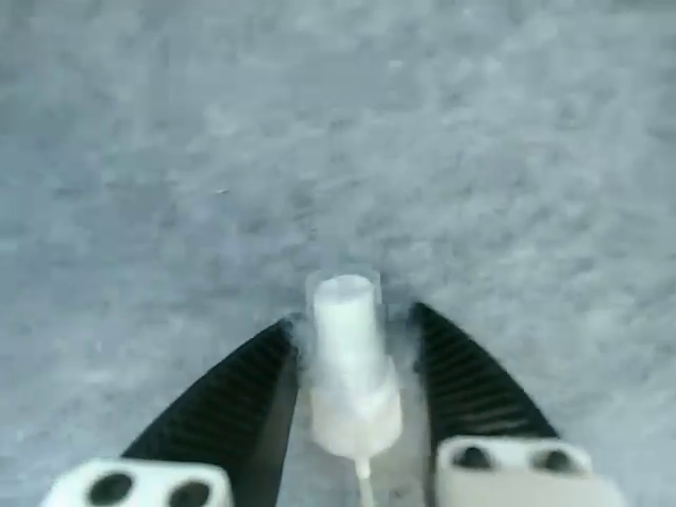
> Guess how far pixel (83, 156) is from the lens. Report lengths in centimetres.
10.4
> Roughly how far is pixel (545, 194) from pixel (634, 78) in the actual scene in centimetres?
2.8
> I want to know how far pixel (158, 266) is from pixel (37, 337). Report lengths in centimetres.
4.1
> the depth at pixel (37, 337) in centimetres?
12.5
